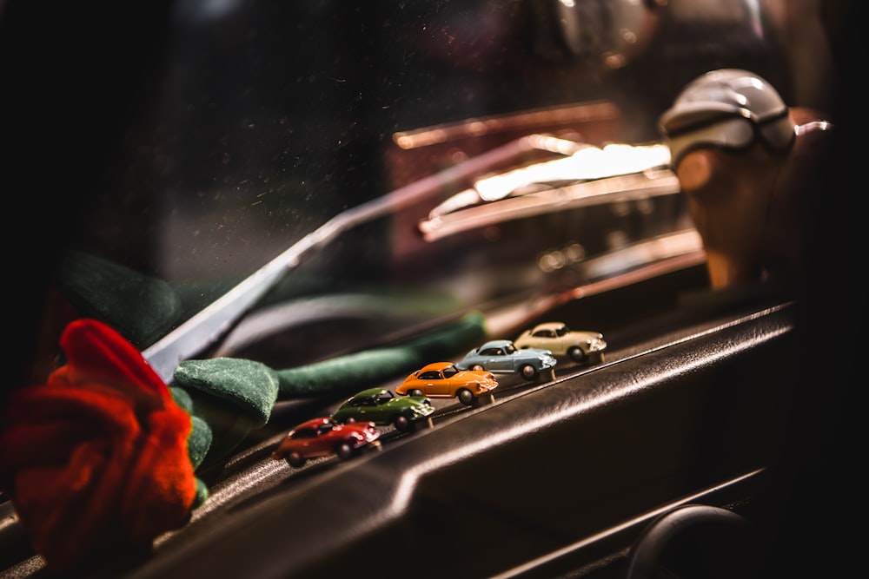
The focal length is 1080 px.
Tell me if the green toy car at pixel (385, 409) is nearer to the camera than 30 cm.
no
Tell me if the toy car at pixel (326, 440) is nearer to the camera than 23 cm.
no
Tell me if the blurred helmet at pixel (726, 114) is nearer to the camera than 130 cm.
yes
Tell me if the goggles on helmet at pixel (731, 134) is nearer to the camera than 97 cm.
yes
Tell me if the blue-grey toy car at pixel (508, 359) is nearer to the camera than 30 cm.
no
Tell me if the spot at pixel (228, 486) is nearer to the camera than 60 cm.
yes
